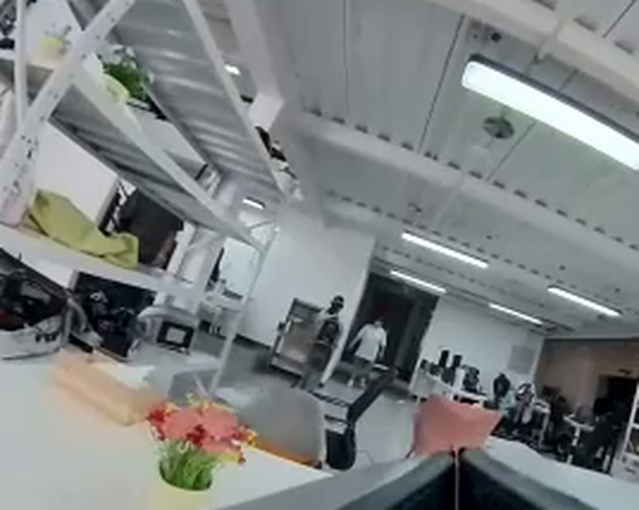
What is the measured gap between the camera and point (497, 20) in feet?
4.676

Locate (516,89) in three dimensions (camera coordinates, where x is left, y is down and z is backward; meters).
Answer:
(-0.940, -0.879, -1.559)

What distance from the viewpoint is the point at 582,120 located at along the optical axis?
1470 mm

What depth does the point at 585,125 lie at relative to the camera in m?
1.481

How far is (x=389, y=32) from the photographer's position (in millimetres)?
2137

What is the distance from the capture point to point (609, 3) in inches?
44.79

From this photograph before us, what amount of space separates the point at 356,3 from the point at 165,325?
2252 mm

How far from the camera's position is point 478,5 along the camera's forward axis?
1.419 metres

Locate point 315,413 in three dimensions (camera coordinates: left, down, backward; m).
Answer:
(0.040, 0.655, -1.459)

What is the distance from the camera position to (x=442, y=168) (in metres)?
3.261

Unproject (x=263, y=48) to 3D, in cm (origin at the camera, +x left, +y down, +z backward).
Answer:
(45.9, -143.5, -247.9)

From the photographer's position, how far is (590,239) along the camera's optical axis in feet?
9.482

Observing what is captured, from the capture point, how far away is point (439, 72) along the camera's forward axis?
2244 mm
